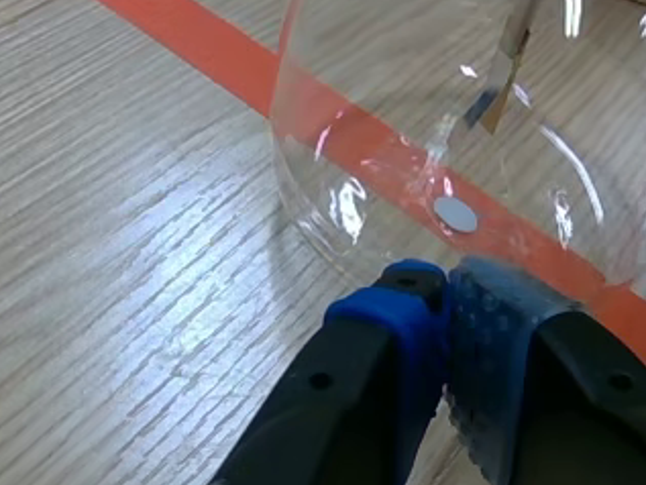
Which of the point at 453,373 or the point at 41,66 is the shorter distance from the camera? point at 453,373
Give the depth of the point at 323,288 relative to the camera. (Unit: millimeters) No need to be exact. Number only. 180
What is the distance between the camera and the point at 202,294 in millimeters? No need to be exact. Number only. 177
What is the distance between the camera and the point at 496,390 in millimeters? No need to be exact. Number only. 109
Find the depth of the point at 202,359. (Unit: millimeters) No need to be exact. Number only. 167
Tell me the distance from the camera to the point at 526,325. (Unit: millimeters) No need to be exact. Number only. 102
